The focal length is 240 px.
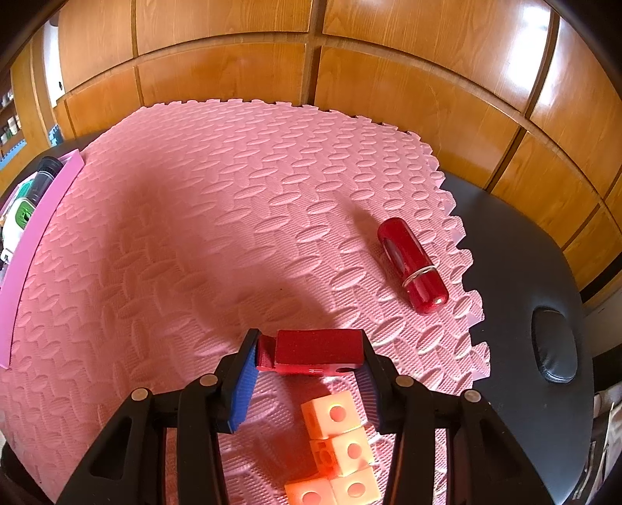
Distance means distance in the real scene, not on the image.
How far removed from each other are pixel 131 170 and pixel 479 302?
37.3 centimetres

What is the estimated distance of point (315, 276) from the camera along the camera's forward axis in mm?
154

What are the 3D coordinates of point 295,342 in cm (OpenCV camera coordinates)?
(-0.4, 2.9, 9.5)

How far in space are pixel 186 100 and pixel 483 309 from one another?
1.860 ft

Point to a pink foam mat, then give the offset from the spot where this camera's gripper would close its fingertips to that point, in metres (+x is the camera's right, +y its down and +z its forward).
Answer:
[202, 217], offset (-0.082, -0.079, 0.042)

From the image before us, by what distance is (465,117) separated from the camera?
0.891ft

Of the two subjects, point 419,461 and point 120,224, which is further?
point 120,224

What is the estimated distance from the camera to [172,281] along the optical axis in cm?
13.9

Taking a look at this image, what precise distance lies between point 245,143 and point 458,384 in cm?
30.2

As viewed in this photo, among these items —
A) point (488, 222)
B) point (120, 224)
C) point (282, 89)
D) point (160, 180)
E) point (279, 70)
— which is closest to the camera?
point (120, 224)

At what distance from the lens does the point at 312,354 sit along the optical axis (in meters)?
0.092

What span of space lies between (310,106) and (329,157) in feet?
0.593

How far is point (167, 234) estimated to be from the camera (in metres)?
0.159

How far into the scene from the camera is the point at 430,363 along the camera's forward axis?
128 millimetres

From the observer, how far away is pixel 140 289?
0.434 ft

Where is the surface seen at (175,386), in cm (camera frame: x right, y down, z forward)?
(-7.1, 6.3, 10.5)

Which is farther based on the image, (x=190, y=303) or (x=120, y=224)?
(x=120, y=224)

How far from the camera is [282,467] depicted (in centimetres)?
8.9
